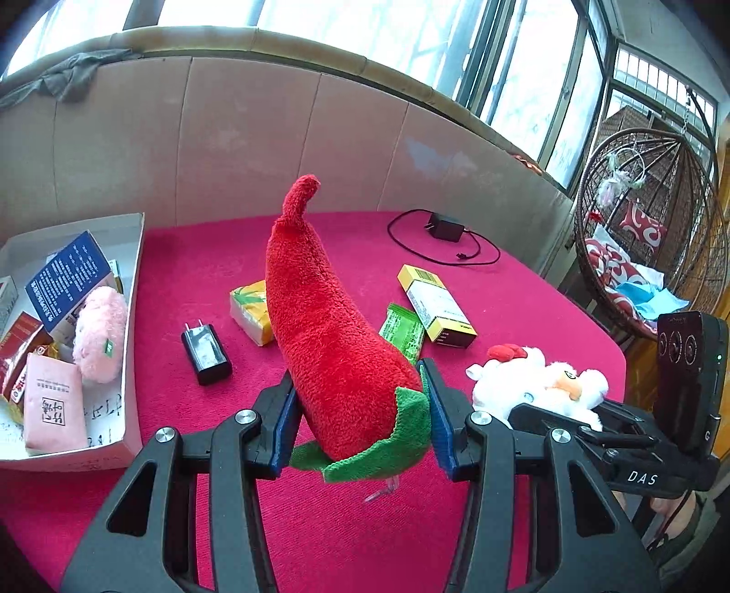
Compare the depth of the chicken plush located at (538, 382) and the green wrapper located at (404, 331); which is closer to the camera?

the chicken plush

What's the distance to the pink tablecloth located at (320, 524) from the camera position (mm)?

~131 millimetres

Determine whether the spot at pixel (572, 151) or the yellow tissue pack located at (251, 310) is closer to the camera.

the yellow tissue pack located at (251, 310)

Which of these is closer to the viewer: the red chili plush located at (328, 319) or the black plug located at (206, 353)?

the red chili plush

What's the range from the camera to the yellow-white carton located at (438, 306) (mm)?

~296 millimetres

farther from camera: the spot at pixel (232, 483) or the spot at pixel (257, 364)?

the spot at pixel (257, 364)

